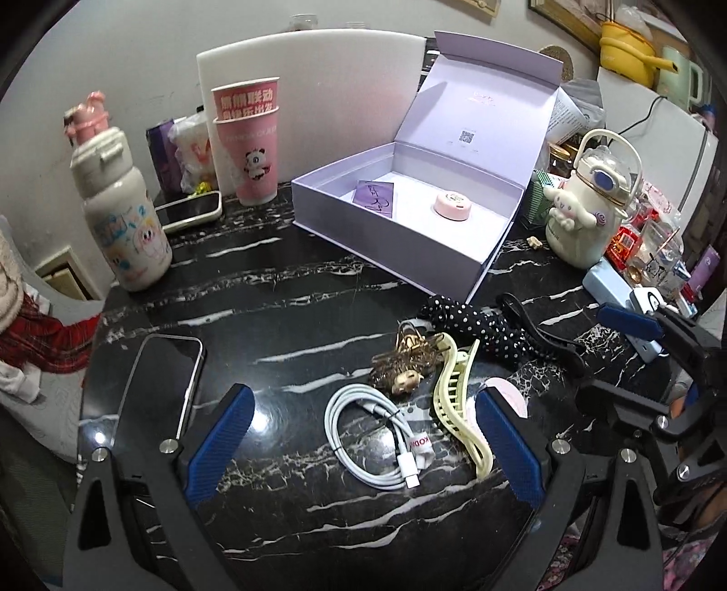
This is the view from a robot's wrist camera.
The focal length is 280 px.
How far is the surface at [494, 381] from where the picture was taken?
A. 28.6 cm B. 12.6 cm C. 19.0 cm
C
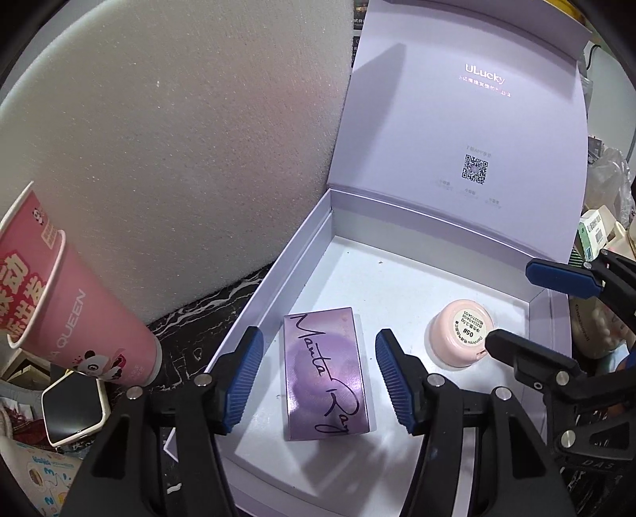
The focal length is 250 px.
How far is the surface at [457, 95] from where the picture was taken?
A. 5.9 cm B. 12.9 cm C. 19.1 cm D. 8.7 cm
B
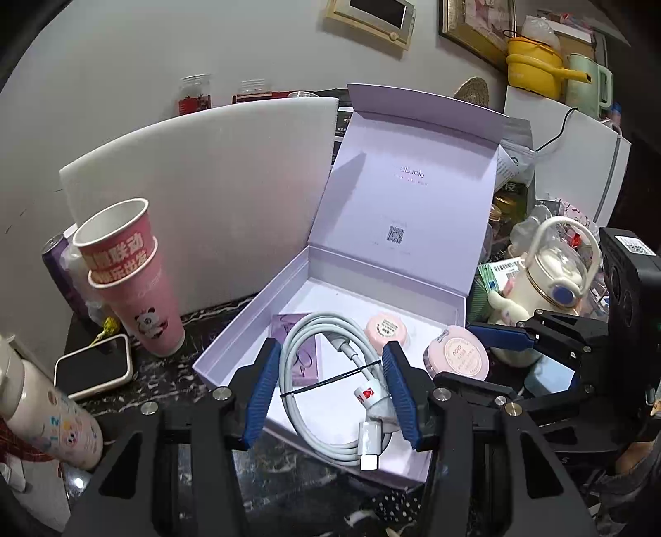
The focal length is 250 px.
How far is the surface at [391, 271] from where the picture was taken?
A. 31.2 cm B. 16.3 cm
A
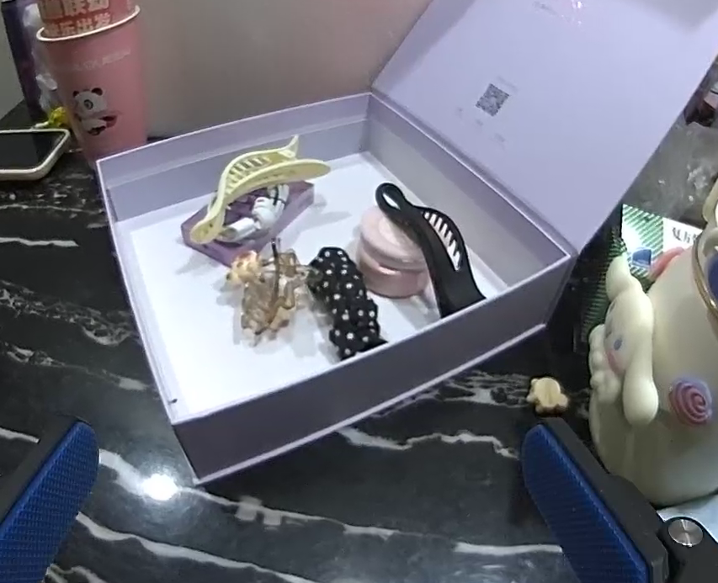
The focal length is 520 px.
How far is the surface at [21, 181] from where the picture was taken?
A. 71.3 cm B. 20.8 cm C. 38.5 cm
C
